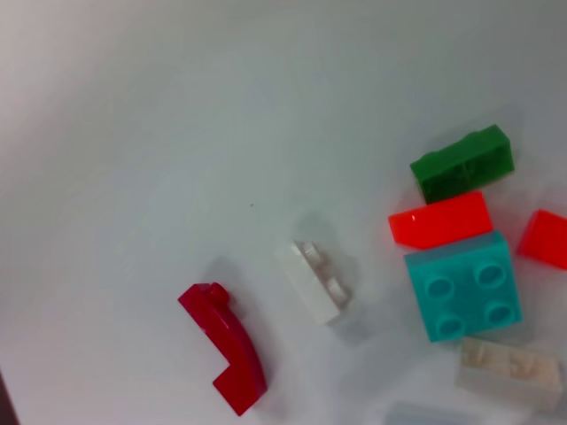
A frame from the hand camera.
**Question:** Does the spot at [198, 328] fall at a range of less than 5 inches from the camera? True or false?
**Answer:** False.

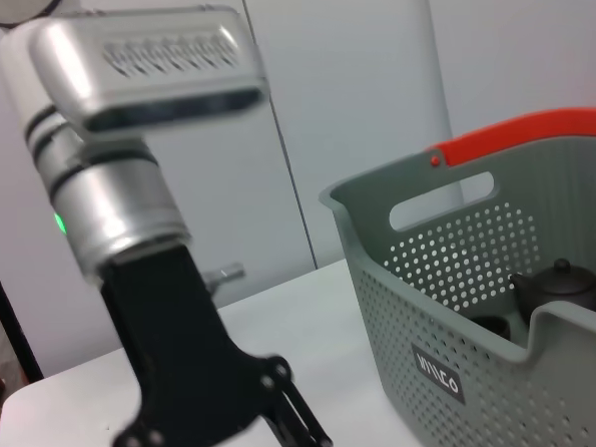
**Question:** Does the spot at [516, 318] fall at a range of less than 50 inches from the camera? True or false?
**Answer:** True.

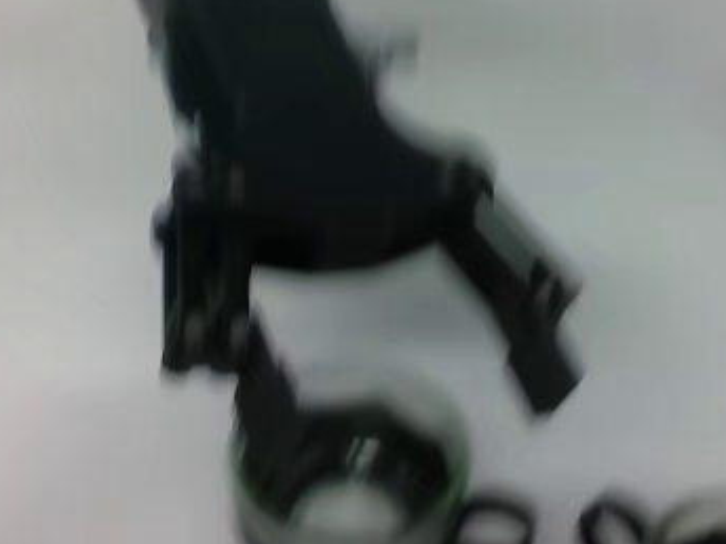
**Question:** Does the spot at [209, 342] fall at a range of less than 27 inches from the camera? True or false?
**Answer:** True.

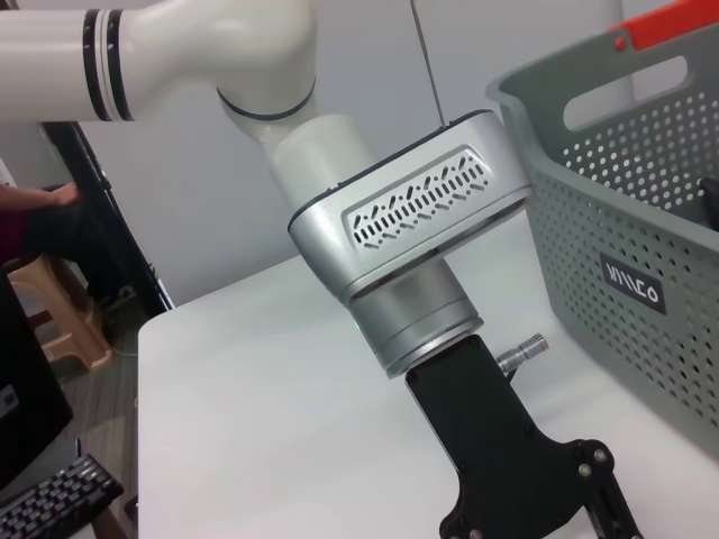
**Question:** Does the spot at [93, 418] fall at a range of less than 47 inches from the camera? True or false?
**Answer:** False.

